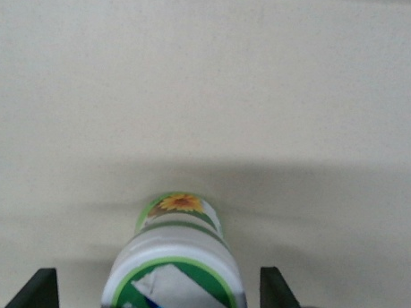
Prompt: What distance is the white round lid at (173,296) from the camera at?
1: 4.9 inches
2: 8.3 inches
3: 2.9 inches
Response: 1

